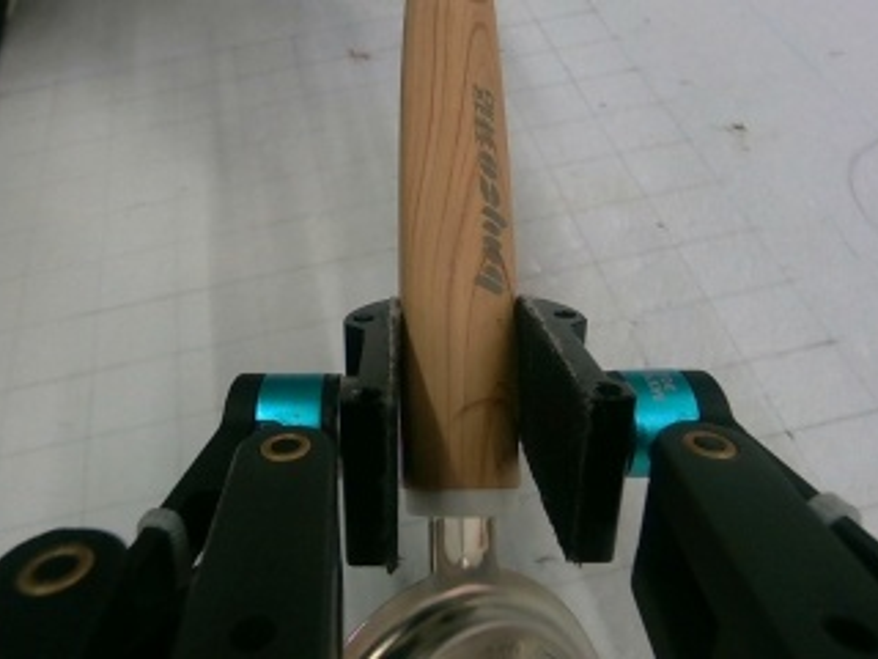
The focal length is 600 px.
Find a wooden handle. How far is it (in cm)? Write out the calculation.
Position in the image: (456, 253)
Endpoints: (401, 246), (510, 244)
Apparent size = sqrt((510 - 401)**2 + (246 - 244)**2) = 109 px
Real size ~ 1.6 cm
Depth = focal length * real size / apparent size = 600 * 1.6 / 109 = 8.8 cm
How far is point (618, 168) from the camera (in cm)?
18.9
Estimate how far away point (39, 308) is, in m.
0.176
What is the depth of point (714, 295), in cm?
16.1
